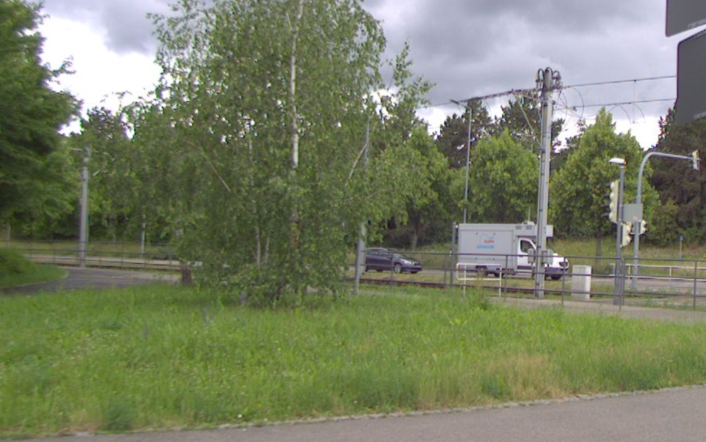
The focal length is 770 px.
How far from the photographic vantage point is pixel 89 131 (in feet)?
64.0

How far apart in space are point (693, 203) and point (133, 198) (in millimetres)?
59222

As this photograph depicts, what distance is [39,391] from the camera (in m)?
6.85

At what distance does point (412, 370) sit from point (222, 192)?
653 centimetres

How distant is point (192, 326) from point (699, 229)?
67336mm

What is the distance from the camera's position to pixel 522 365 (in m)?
7.55

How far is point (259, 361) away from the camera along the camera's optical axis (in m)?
8.04

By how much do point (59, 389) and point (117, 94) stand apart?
16.9 metres

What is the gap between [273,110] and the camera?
13.6m

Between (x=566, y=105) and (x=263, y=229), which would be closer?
(x=263, y=229)

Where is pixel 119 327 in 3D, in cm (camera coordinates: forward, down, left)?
(952, 120, 269)

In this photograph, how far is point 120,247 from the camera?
20.4 m

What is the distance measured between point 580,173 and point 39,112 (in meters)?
34.0

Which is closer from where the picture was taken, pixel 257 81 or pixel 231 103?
pixel 257 81

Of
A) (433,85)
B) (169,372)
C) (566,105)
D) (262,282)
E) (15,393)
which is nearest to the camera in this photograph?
(15,393)

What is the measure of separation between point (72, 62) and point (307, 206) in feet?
40.2

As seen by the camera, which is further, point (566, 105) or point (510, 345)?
point (566, 105)

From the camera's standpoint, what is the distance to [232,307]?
1218 cm

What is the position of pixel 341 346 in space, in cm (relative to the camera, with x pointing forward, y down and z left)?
(881, 137, 11)

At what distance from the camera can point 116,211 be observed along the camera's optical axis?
2022 centimetres

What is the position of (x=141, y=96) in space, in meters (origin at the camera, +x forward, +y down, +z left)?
(22.61, -3.28, 5.73)

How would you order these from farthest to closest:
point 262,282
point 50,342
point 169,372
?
point 262,282 → point 50,342 → point 169,372

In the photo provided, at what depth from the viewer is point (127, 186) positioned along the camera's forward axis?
911 inches
